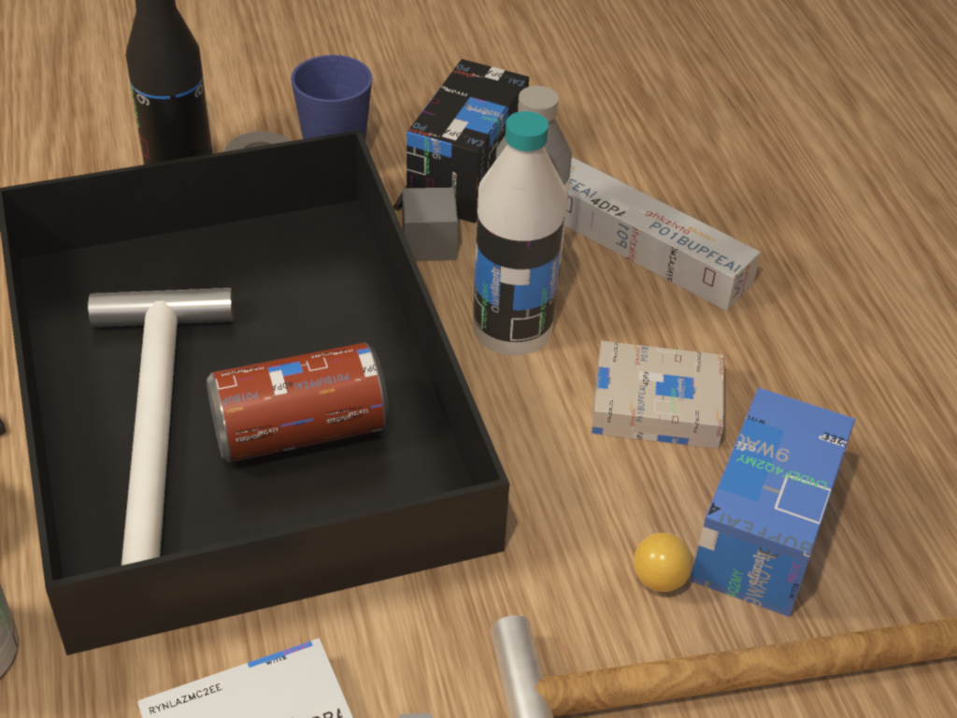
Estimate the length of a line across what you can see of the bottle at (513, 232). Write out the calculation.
Physical size ≈ 6.3 cm
Edges: (477, 230), (561, 235)
Size in pixels = √((561 − 477)² + (235 − 230)²) = 84 px
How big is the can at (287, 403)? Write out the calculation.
Physical size ≈ 12.3 cm
Edges: (213, 419), (385, 384)
Size in pixels = √((385 − 213)² + (419 − 384)²) = 176 px
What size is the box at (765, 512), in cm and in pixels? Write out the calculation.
Physical size ≈ 14.5 cm
Edges: (737, 597), (802, 402)
Size in pixels = √((802 − 737)² + (597 − 402)²) = 206 px
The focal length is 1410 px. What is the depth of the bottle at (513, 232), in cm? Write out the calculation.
Distance = focal length × physical size ÷ size in pixels = 1410 × 6.3 ÷ 84 = 105.8 cm
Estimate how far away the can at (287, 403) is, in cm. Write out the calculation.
Distance = focal length × physical size ÷ size in pixels = 1410 × 12.3 ÷ 176 = 98.5 cm
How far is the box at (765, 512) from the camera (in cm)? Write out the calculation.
Distance = focal length × physical size ÷ size in pixels = 1410 × 14.5 ÷ 206 = 99.2 cm
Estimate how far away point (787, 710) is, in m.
0.909
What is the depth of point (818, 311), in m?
1.171
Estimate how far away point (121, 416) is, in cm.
106.0
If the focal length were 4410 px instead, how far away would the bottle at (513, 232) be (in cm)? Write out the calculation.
Distance = focal length × physical size ÷ size in pixels = 4410 × 6.3 ÷ 84 = 330.8 cm
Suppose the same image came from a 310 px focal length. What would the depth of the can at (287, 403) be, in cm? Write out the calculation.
Distance = focal length × physical size ÷ size in pixels = 310 × 12.3 ÷ 176 = 21.7 cm
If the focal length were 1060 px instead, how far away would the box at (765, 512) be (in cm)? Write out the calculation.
Distance = focal length × physical size ÷ size in pixels = 1060 × 14.5 ÷ 206 = 74.6 cm
